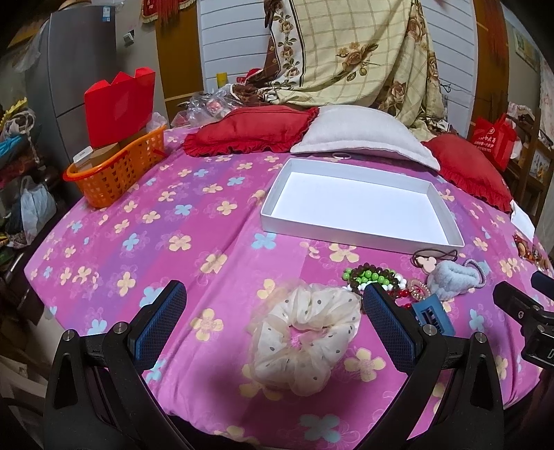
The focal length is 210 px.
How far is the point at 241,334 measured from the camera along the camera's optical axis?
210 mm

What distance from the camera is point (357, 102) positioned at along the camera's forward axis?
2.562 feet

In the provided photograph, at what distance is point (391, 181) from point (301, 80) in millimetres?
802

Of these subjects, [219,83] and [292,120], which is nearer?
[292,120]

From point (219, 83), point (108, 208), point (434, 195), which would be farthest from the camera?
point (219, 83)

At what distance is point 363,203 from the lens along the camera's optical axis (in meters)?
0.376

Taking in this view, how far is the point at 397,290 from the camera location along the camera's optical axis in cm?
22.1

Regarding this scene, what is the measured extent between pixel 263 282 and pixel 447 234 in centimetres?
33.4

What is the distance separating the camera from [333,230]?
0.289 m

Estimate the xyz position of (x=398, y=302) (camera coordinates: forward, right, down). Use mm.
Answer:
(224, 157, 96)

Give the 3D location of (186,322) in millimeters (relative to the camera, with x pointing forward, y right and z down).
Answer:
(216, -102, 112)

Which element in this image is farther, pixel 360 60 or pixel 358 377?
pixel 360 60

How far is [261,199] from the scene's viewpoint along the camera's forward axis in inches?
15.00

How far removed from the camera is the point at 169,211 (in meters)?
0.383

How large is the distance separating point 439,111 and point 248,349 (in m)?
1.330

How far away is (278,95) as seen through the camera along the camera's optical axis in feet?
2.783

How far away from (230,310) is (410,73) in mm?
1237

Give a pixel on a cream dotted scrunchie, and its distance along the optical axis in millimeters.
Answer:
(308, 332), 196 millimeters
